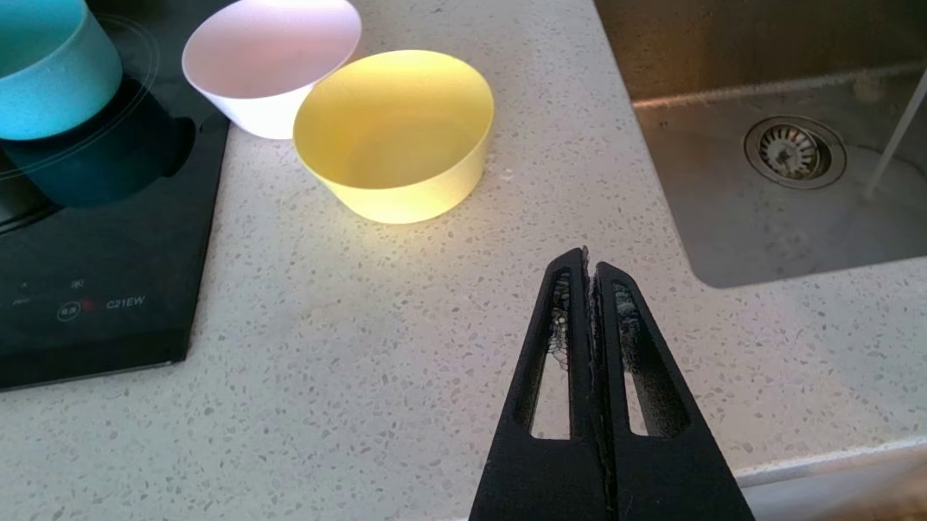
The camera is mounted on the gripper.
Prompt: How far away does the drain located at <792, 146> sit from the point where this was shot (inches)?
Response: Approximately 26.1 in

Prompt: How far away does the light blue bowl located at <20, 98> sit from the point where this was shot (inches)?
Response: Approximately 14.0 in

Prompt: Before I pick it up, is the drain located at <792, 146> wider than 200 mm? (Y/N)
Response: N

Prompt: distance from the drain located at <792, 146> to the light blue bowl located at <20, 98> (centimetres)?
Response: Approximately 71.0 cm

